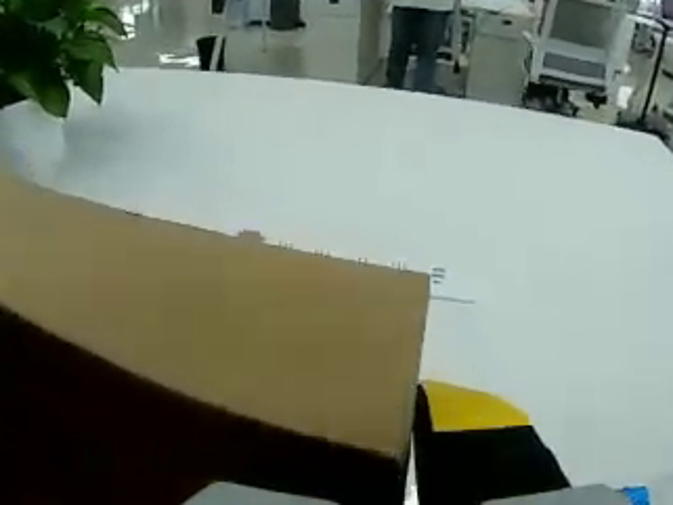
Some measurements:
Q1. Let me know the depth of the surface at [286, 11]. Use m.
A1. 4.32 m.

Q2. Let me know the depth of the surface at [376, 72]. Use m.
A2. 3.28 m.

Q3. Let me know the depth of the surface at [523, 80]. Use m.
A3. 2.62 m.

